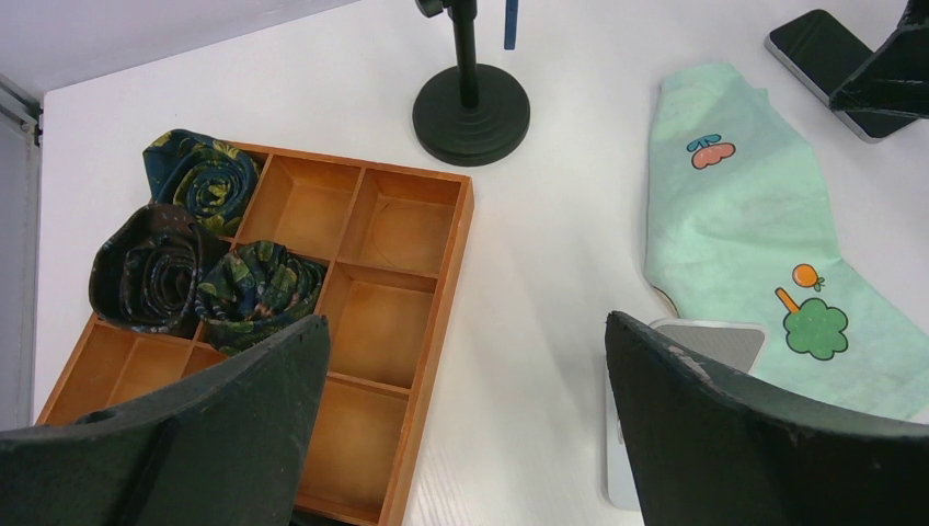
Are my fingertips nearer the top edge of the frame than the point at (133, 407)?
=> yes
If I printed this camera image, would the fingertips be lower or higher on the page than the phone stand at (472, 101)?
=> lower
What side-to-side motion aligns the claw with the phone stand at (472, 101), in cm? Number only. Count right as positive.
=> 0.5
